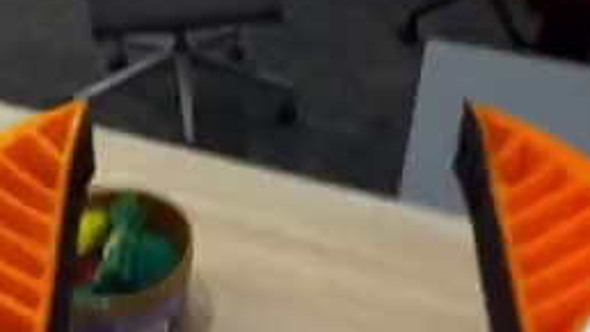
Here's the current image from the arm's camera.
Is the spot at pixel x=332, y=97 nearer to the point the photo was taken from than the spot at pixel x=131, y=166?

no

distance from camera to the spot at pixel x=252, y=145, in m? No need to be exact.

about 2.3 m

The spot at pixel x=341, y=122 or the spot at pixel x=117, y=149, which one's closer?

the spot at pixel x=117, y=149

I want to know how far the spot at pixel x=392, y=264 is from the camera. (in m) No need to be exact.

about 0.8 m

Tell me the distance from the viewpoint to the spot at pixel x=440, y=202. (in m) No need to be exact.

about 1.8 m

From the spot at pixel x=131, y=166, how far is the spot at pixel x=341, y=122, in m? No need to be exact.

about 1.5 m

